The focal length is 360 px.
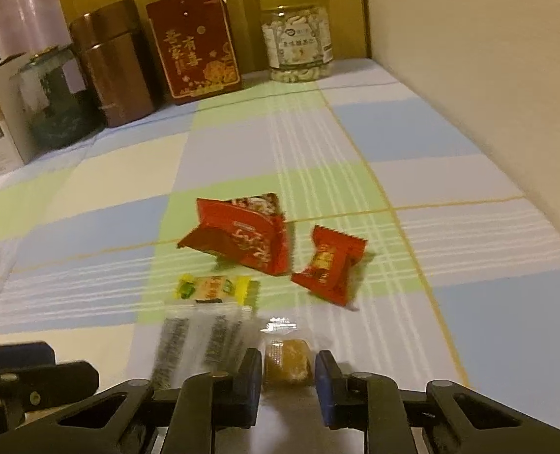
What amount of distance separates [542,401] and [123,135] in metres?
0.551

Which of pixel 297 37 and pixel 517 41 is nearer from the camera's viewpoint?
pixel 517 41

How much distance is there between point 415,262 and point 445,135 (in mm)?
189

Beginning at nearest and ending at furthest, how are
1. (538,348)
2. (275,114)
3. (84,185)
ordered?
(538,348) → (84,185) → (275,114)

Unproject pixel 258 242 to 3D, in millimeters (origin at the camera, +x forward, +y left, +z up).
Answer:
(224, 13, -9)

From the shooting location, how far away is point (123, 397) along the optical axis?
0.078 metres

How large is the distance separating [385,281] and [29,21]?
1.715m

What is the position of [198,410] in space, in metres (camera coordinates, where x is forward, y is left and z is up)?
(0.072, 0.018, -0.040)

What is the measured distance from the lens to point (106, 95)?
50.1 centimetres

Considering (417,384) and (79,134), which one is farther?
(79,134)

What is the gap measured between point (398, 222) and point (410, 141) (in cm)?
12.8

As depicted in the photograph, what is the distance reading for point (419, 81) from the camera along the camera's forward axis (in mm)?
430

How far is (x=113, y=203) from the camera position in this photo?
1.105 ft

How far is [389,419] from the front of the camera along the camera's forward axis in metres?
0.067

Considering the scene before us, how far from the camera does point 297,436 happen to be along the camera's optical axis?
0.143 m

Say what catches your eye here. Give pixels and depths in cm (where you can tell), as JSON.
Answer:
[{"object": "tablecloth", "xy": [511, 324], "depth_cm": 16.7}, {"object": "yellow-green candy", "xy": [216, 288], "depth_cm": 20.6}, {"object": "big red packet", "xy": [245, 238], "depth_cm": 22.1}, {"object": "small brown candy", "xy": [287, 361], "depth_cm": 15.7}, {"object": "small red candy", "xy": [331, 265], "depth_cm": 19.9}, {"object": "clear striped packet", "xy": [201, 341]}]

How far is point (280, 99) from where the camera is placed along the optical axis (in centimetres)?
47.3

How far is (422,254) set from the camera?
219mm
